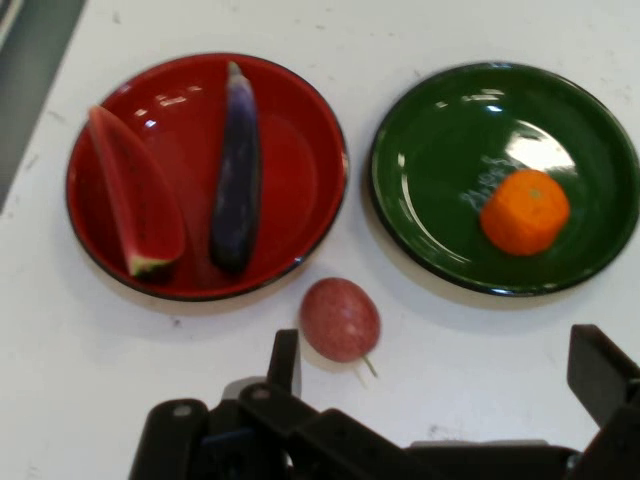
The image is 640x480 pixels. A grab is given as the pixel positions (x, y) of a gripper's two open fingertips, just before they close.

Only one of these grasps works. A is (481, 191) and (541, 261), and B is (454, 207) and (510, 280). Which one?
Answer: A

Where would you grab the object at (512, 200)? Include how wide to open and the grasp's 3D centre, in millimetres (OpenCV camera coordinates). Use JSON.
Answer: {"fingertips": [[475, 195], [569, 240]], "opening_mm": 82, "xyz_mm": [166, -18, 501]}

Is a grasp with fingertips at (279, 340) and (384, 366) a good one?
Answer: No

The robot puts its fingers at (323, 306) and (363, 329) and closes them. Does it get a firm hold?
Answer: No

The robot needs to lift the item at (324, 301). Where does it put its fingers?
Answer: [[287, 327], [393, 320]]

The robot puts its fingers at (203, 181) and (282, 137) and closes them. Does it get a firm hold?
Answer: Yes

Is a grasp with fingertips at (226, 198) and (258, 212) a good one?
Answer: No

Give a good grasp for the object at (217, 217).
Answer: [[208, 184], [278, 157]]

